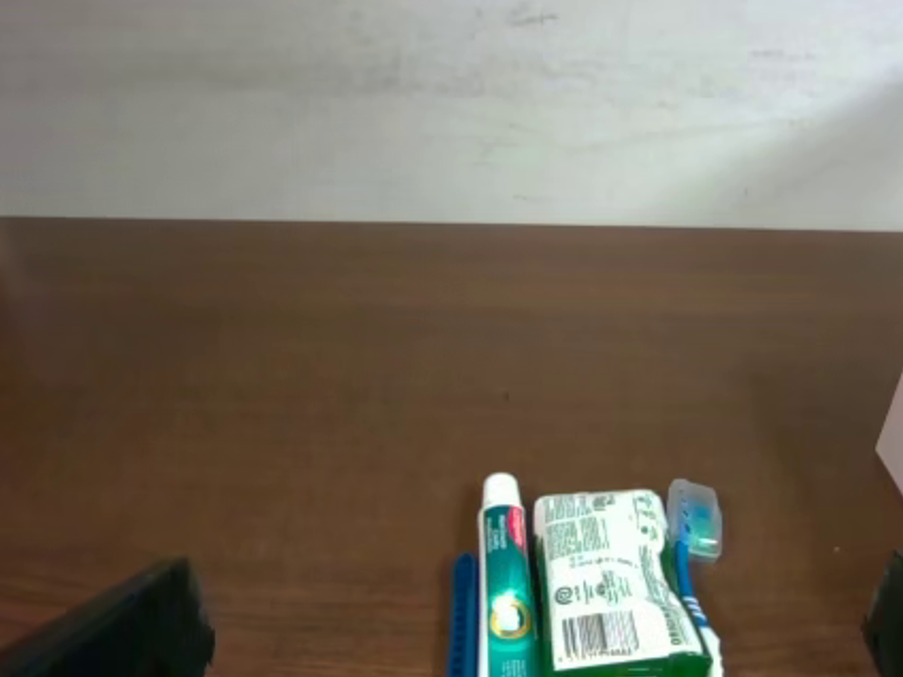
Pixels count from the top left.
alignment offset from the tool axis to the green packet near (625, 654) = 1.1 inches right, 4.9 inches down.
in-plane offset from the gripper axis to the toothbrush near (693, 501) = 2.7 inches right, 5.2 inches down.
